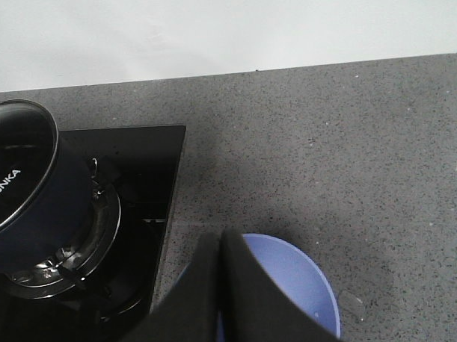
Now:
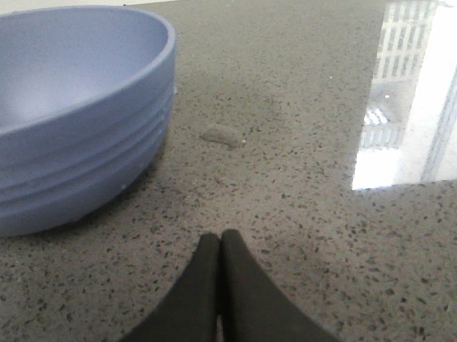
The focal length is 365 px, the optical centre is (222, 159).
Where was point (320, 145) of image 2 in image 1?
[416, 332]
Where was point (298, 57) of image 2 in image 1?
[412, 205]
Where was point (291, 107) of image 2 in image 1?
[400, 280]
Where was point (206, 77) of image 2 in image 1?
[337, 222]
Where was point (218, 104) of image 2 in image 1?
[347, 263]
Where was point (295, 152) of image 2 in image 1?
[399, 335]
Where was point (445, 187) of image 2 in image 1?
out of view
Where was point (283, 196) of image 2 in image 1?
out of view
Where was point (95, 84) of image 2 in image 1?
[271, 265]
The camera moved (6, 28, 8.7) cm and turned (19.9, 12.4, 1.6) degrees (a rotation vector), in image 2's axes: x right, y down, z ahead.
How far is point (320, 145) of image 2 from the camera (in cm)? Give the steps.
In image 1: (416, 332)
Lens distortion: small
Corrected for the turn = (416, 332) rotated by (-19.9, -12.4, -1.6) degrees = (366, 490)
Shift in y = 490 - 145 = 345 px
Pixels from centre = 490 - 159 = 331 px
Depth = (focal length * move down - pixels from centre * move ahead) / shift = (365 * 28 - 331 * 8.7) / 345 = (10220 - 2879.7) / 345 = 7340.3 / 345 = 21.3 cm
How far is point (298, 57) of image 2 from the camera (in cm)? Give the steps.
In image 1: (412, 205)
Lens distortion: small
Corrected for the turn = (412, 205) rotated by (-19.9, -12.4, -1.6) degrees = (337, 331)
Shift in y = 331 - 57 = 274 px
Pixels from centre = 331 - 159 = 172 px
Depth = (focal length * move down - pixels from centre * move ahead) / shift = (365 * 28 - 172 * 8.7) / 274 = (10220 - 1496.4) / 274 = 8723.6 / 274 = 31.8 cm
